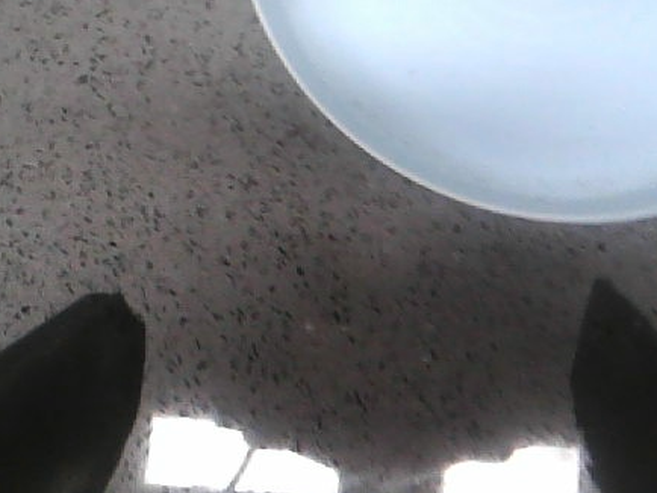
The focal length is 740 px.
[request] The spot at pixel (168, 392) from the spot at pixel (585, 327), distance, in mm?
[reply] 144 millimetres
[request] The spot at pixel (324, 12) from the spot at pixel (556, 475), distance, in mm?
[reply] 150 millimetres
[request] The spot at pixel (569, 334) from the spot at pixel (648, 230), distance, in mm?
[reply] 38 millimetres
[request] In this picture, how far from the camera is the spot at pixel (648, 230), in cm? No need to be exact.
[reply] 21 centimetres
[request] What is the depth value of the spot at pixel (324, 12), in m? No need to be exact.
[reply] 0.22 metres
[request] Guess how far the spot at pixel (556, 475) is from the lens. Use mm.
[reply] 208 millimetres
